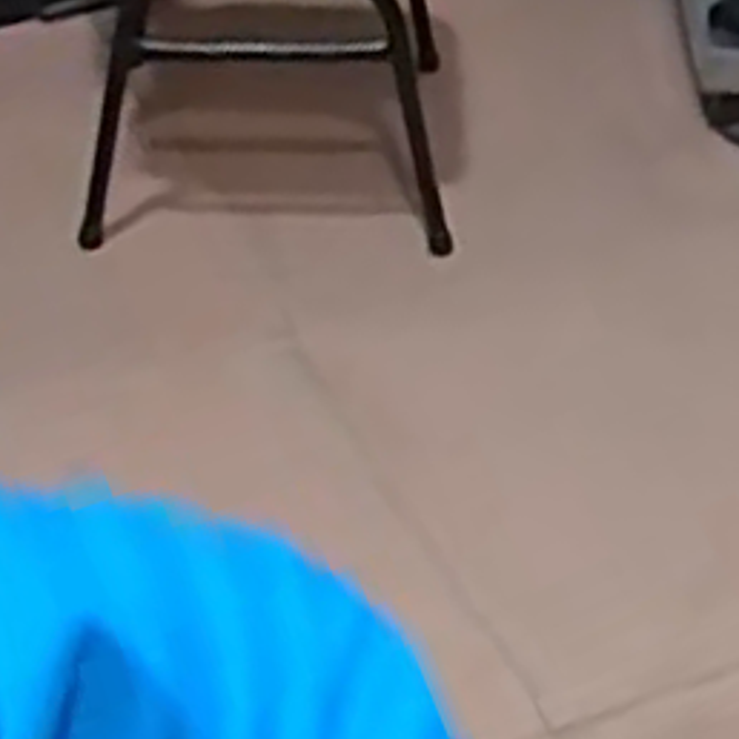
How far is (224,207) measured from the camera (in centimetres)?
179.3

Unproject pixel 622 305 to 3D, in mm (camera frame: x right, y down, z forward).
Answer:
(239, -62, 1666)

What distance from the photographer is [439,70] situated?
2057 millimetres

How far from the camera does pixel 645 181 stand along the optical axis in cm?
187.5

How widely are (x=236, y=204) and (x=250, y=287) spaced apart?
16.7cm

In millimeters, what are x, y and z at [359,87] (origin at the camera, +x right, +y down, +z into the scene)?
(-11, -327, 2015)

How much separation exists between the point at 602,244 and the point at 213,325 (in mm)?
404

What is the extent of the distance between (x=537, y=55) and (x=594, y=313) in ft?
1.714

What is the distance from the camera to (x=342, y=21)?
2031mm

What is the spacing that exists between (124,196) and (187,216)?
0.068 m

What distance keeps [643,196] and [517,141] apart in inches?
7.21

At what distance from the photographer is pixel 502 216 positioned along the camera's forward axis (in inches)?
72.09

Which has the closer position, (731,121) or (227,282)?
(227,282)

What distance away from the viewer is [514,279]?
5.552ft

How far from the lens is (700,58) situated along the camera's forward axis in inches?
75.89

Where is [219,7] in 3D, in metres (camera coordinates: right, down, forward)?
(-0.170, -0.409, 1.949)

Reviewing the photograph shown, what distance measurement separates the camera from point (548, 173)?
74.50 inches

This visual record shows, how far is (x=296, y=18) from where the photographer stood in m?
1.982

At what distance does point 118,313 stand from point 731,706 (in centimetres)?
72.7
